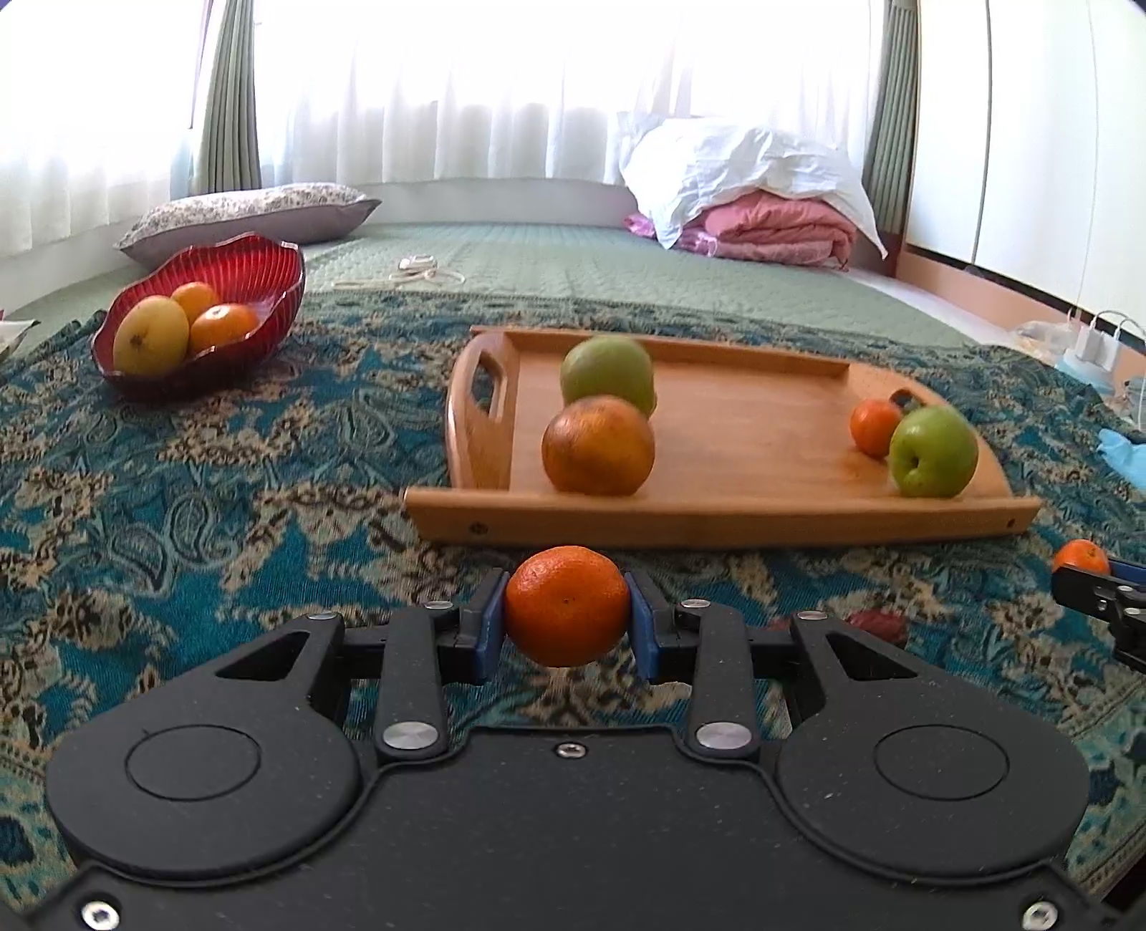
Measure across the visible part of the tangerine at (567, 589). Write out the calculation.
True span ≈ 3.0 cm
Endpoints: (567, 546), (567, 666)
Apparent span = 666 - 546 = 120 px
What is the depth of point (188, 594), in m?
0.18
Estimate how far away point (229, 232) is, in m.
1.00
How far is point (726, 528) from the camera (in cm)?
23.2
